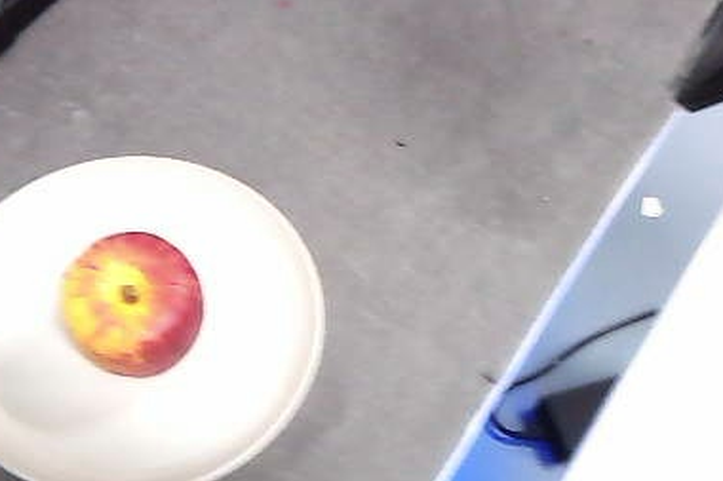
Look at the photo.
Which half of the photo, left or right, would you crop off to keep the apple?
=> right
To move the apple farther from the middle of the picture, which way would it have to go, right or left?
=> left
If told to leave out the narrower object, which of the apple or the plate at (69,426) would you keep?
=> the plate
